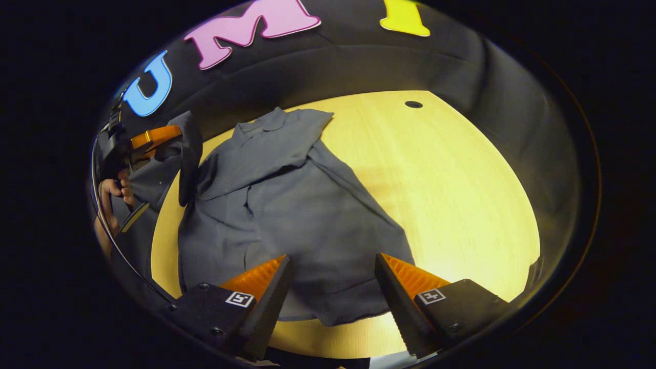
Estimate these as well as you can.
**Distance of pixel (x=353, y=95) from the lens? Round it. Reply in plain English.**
From the lens, pixel (x=353, y=95) is about 50 cm away.

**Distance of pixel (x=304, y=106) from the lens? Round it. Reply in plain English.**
From the lens, pixel (x=304, y=106) is about 52 cm away.

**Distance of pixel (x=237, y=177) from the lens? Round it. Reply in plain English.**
From the lens, pixel (x=237, y=177) is about 35 cm away.

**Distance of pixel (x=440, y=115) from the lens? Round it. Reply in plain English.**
From the lens, pixel (x=440, y=115) is about 34 cm away.

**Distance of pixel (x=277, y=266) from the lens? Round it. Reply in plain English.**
From the lens, pixel (x=277, y=266) is about 12 cm away.

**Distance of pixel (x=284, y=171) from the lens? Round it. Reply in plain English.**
From the lens, pixel (x=284, y=171) is about 34 cm away.

